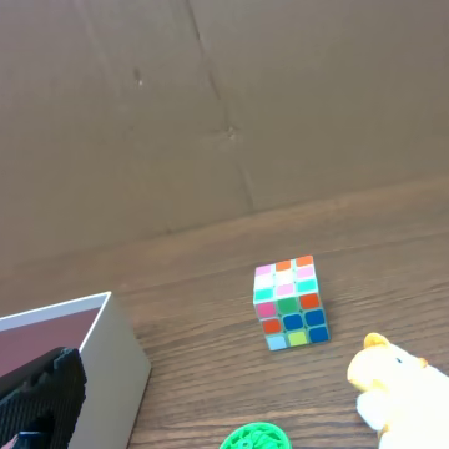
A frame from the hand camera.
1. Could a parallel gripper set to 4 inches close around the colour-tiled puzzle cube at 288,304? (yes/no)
Yes
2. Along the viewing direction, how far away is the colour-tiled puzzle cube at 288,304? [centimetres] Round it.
34 centimetres
